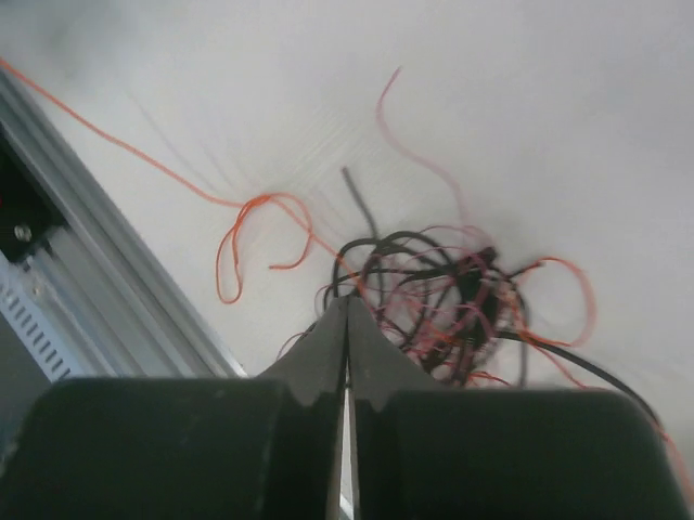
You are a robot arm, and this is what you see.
Which sits further from the lens, the surface at <223, 288> or the surface at <579, 267>?
Answer: The surface at <223, 288>
Find the distance between the surface at <332, 166> and the camera. In cm, please.
Answer: 34.4cm
Determine whether the surface at <471, 130> is located at a distance greater than 70cm from the camera.
Answer: Nope
Depth reading at the surface at <206, 202>, in cm?
Answer: 36.7cm
i need the depth for the surface at <91, 35>
In cm, please.
Answer: 39.1cm
From where this photo was taken, how far away is the surface at <16, 351>, in cm?
Answer: 41.0cm
How far is the surface at <332, 166> away from the surface at <579, 267>, in cm?
Answer: 20.3cm
